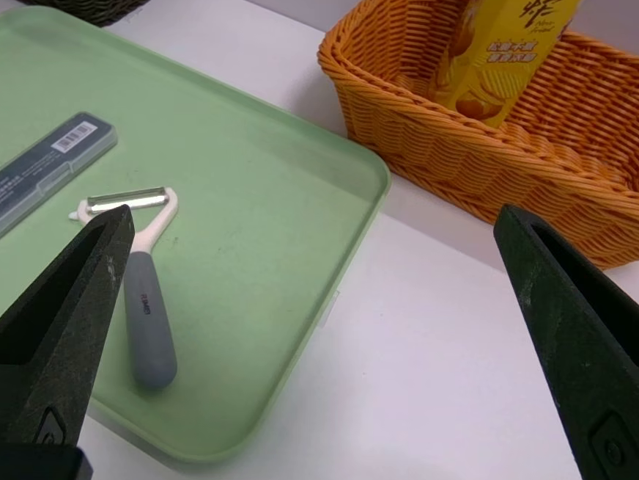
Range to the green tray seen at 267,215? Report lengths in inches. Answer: approximately 13.3 inches
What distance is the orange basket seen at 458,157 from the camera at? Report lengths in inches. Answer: approximately 13.3 inches
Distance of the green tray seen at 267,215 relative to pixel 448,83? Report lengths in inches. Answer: approximately 6.7 inches
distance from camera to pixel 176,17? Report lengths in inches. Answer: approximately 18.8 inches
